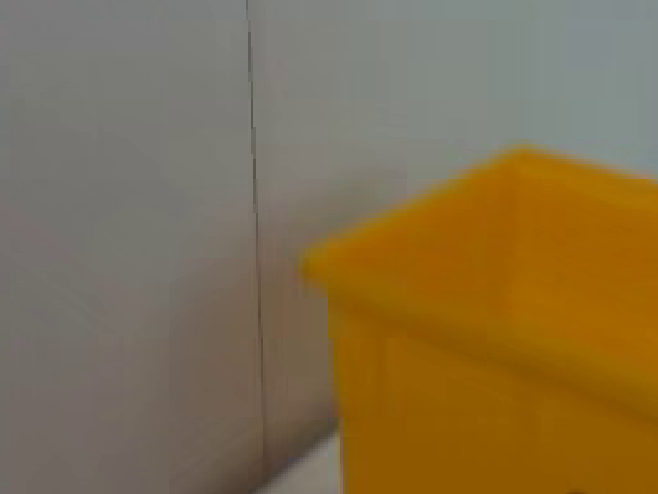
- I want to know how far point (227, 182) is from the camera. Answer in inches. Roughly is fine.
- 22 inches
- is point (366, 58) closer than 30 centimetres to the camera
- No
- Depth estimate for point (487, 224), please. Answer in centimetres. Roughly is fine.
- 60 centimetres
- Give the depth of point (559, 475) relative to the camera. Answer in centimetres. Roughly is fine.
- 49 centimetres
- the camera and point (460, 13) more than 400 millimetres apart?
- Yes
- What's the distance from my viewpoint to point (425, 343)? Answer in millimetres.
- 511 millimetres
